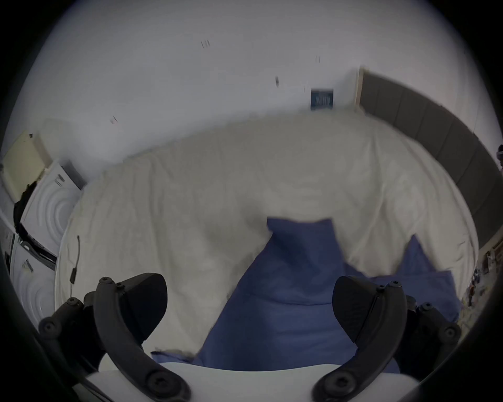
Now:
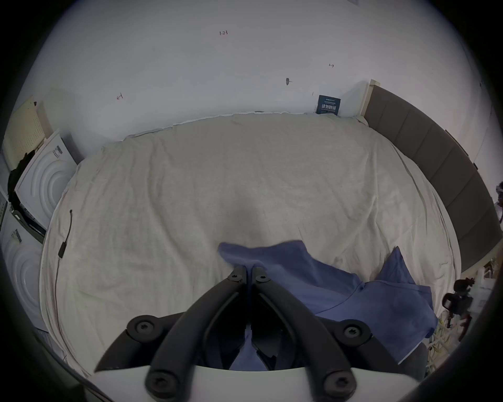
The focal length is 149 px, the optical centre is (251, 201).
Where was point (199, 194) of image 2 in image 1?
[200, 207]
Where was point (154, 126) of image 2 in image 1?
[152, 144]
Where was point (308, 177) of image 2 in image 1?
[311, 174]
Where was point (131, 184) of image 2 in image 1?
[133, 204]
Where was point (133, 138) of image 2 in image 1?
[132, 158]
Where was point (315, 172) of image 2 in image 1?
[318, 168]
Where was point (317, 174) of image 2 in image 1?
[320, 170]
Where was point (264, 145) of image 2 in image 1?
[262, 148]
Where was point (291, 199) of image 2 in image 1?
[297, 200]
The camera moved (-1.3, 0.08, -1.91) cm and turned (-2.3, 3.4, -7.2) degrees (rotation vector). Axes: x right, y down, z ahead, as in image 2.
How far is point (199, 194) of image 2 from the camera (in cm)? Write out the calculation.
In image 1: (200, 207)
Lens distortion: small
With the camera's turn undone = (200, 207) rotated by (2.3, -3.4, 7.2) degrees = (190, 194)
Shift in x = 190 − 199 = -9 px, too small to triangulate
Depth by eye ≈ 35.3 cm
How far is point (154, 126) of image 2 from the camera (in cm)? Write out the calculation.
In image 1: (152, 144)
Lens distortion: too large to triangulate
Depth by eye ≈ 71.2 cm
